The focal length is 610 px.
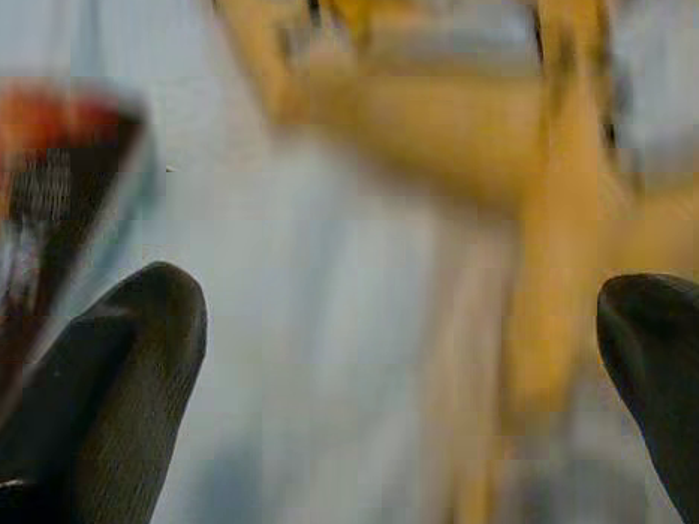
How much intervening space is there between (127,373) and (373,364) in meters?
0.129

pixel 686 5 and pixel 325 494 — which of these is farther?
pixel 686 5

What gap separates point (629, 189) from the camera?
0.198m

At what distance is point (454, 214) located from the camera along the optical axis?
229mm

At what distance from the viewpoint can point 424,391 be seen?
7.64 inches

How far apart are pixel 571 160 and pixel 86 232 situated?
6.25 inches

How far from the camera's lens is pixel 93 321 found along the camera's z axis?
0.080m

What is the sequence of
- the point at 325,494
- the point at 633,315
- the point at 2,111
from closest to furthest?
the point at 633,315 < the point at 325,494 < the point at 2,111

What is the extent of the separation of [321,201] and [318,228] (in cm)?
1.3

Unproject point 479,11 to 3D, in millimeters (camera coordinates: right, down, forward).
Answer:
(53, -102, 243)

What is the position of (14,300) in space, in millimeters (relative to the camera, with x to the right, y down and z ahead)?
(-94, 11, 173)

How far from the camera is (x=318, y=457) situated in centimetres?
18.0

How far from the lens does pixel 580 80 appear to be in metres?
0.217

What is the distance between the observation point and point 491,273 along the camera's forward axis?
0.214 m

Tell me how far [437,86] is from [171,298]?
0.158 metres

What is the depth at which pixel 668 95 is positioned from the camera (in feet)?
0.692

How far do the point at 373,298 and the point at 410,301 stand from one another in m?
0.013

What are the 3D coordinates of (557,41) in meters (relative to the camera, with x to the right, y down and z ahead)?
(0.080, -0.085, 0.230)

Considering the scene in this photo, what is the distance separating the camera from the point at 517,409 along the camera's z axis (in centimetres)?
18.0

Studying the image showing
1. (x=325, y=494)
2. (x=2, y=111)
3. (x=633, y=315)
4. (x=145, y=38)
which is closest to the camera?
(x=633, y=315)

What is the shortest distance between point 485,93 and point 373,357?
0.342ft

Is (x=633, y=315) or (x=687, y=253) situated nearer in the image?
(x=633, y=315)
